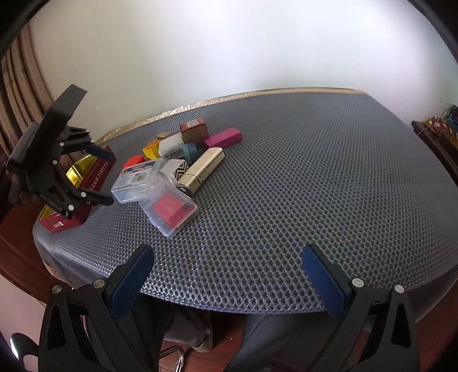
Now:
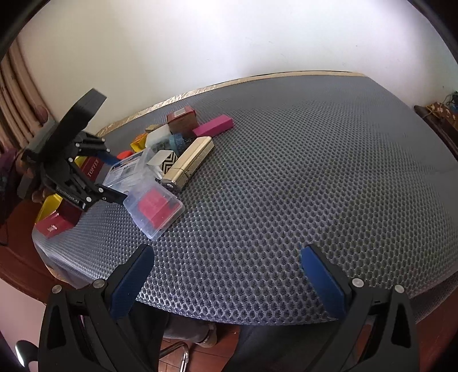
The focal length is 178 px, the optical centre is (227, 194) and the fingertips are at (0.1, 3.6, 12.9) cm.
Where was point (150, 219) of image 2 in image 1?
[167, 218]
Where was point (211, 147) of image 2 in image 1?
[222, 157]
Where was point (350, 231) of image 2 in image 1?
[348, 236]
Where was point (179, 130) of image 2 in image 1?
[191, 140]
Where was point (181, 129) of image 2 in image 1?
[193, 139]
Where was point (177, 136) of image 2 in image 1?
[190, 145]
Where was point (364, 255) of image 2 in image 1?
[360, 257]
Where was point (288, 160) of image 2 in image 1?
[291, 171]
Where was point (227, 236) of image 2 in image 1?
[238, 235]
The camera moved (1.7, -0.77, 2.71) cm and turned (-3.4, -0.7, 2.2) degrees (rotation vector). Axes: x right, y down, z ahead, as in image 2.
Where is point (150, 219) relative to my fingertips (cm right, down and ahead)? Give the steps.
Same point in image 1: (167, 218)
Lens distortion: too large to triangulate
Depth by eye: about 19.5 cm
Right of the camera: about -9.0 cm
Down from the camera: about 2.9 cm
From the fingertips = (right, down, depth) - fingertips = (-9.0, 2.9, 19.5) - (0.1, 3.6, 12.9) = (-9.1, -0.7, 6.6) cm
Is that point where the fingertips would close? no
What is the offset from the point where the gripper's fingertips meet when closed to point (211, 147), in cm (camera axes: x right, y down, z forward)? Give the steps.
Same point in image 1: (222, 157)
Lens distortion: too large to triangulate
Depth by eye: about 26.7 cm
Right of the camera: about -2.5 cm
Down from the camera: about -7.3 cm
From the fingertips = (right, down, depth) - fingertips = (-2.5, -7.3, 26.7) - (0.1, 3.6, 12.9) = (-2.6, -10.9, 13.8) cm
Is that point where the fingertips would close? no
